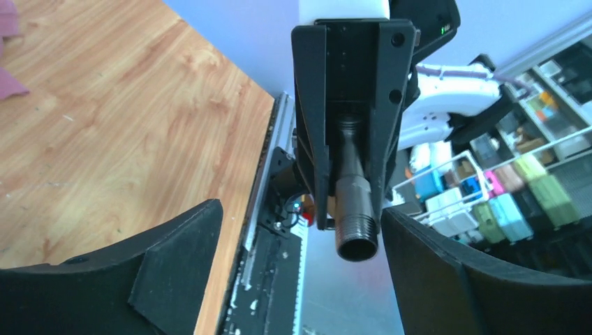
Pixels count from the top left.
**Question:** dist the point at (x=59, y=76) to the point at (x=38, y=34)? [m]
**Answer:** 0.063

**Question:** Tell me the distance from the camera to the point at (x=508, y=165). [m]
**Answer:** 3.734

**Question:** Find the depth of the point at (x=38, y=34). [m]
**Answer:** 0.377

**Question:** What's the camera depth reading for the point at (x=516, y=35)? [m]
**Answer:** 0.647

